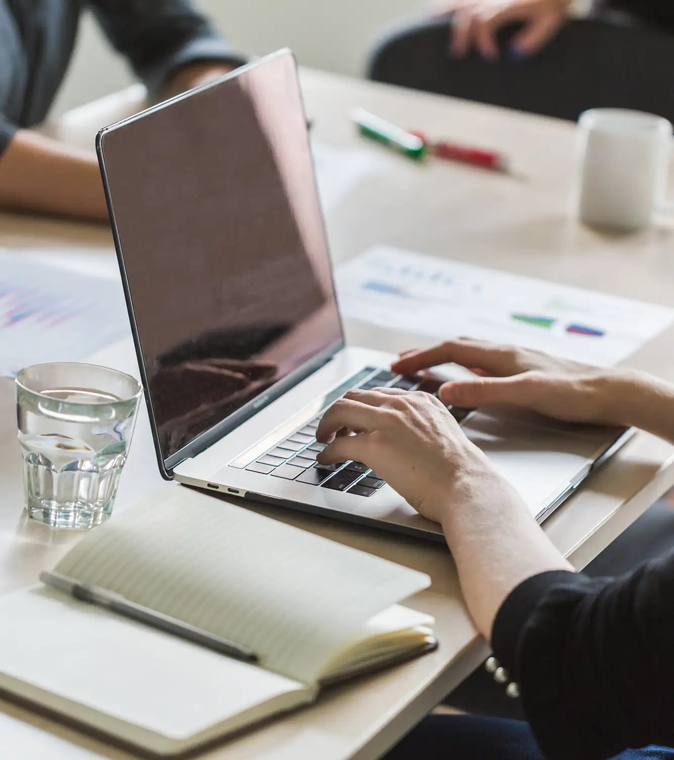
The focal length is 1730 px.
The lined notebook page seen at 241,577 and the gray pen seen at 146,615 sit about 5.7 cm from each other.
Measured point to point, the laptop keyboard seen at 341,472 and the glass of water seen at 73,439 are 17.9 cm apart.
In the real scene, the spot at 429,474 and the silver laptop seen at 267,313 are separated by 21.5 cm, point to point.
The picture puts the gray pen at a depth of 95.8 cm.
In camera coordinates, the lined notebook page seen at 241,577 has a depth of 96.9 cm.
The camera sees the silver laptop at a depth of 122.4 cm.
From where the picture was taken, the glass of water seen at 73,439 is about 104.6 cm away.
